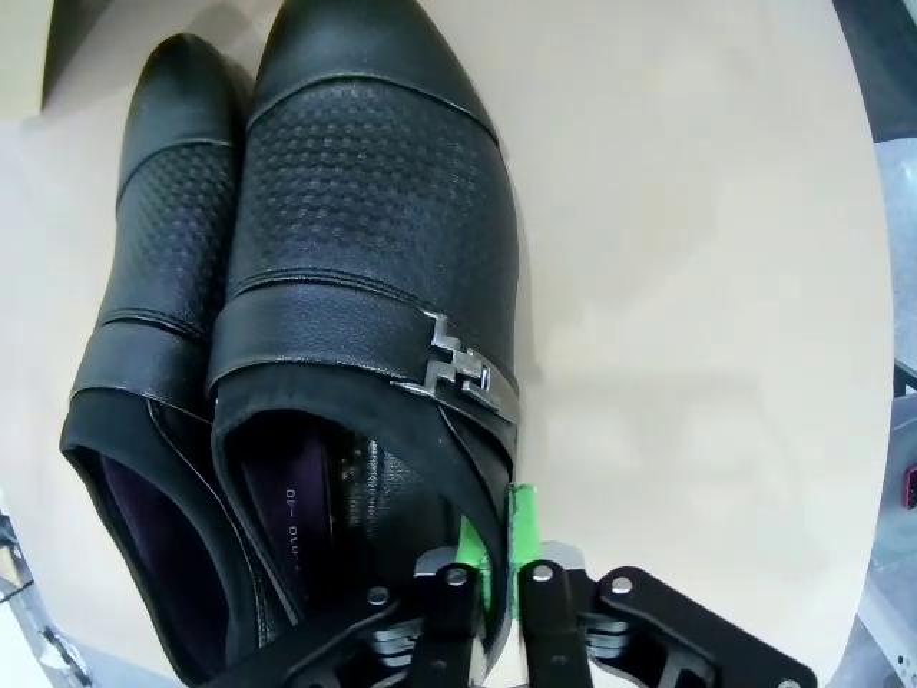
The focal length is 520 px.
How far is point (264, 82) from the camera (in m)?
0.158
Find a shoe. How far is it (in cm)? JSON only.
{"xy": [361, 380], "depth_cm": 10.7}
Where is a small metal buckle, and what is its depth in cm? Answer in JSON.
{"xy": [485, 383], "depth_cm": 12.6}
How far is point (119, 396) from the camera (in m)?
0.125
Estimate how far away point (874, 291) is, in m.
0.162
